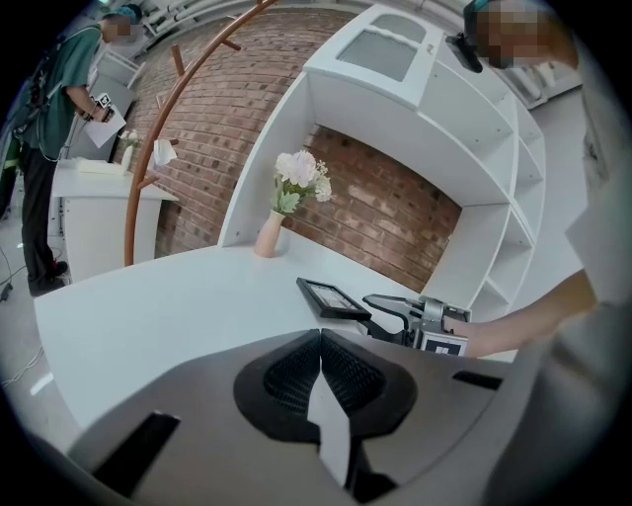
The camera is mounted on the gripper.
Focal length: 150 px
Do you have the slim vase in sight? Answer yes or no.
Yes.
